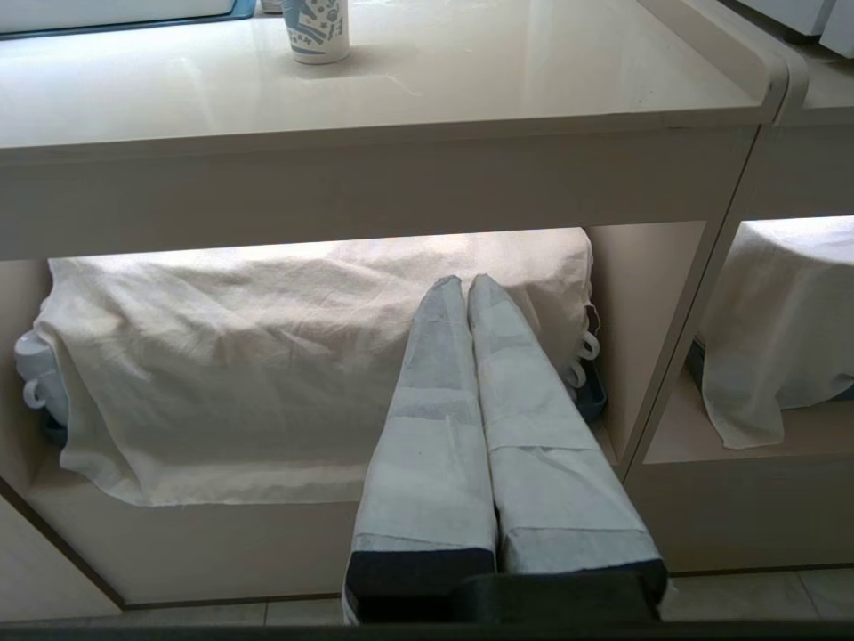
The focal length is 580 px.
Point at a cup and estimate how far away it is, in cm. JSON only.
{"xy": [326, 29], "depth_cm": 50.6}
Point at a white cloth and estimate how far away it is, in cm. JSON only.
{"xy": [848, 296], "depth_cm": 71.2}
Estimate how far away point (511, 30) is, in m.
0.57
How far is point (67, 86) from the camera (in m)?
0.51
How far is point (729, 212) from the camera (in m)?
0.51
